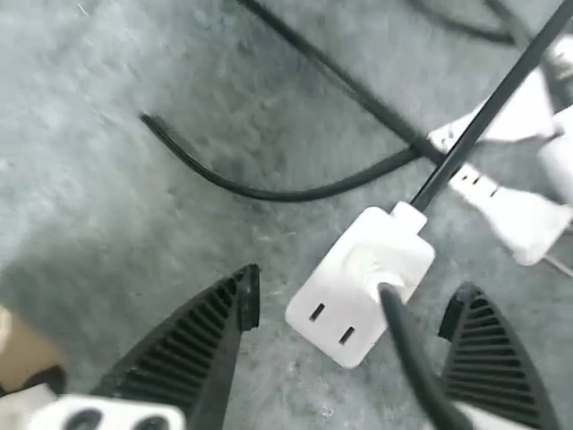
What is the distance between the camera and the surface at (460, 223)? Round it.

15cm

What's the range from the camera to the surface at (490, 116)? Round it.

15cm

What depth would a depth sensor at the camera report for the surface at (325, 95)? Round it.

16cm

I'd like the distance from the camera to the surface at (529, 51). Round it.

15cm

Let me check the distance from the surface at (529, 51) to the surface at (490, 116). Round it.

3cm

